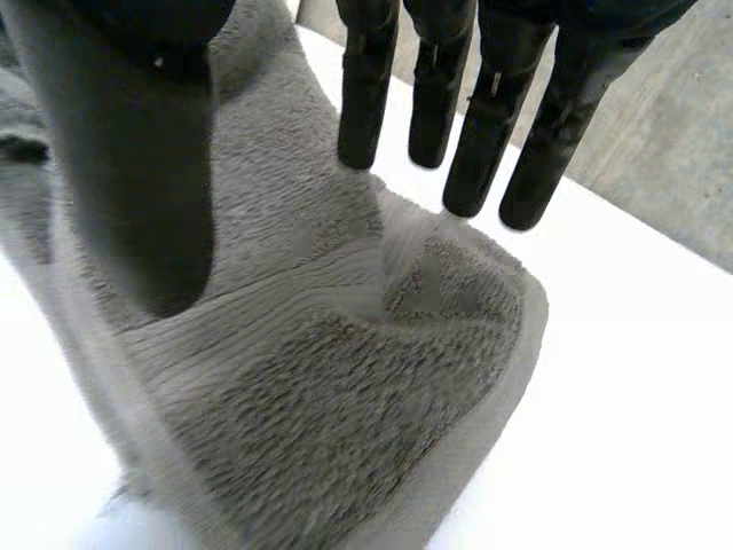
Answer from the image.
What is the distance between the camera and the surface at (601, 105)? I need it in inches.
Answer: Roughly 20.4 in.
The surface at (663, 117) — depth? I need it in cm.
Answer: Roughly 48.2 cm.
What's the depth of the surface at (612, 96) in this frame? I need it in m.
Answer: Roughly 0.510 m.
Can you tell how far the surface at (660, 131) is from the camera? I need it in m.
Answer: Roughly 0.487 m.
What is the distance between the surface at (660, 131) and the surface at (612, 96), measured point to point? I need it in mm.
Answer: Roughly 65 mm.
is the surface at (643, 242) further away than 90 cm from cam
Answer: No.
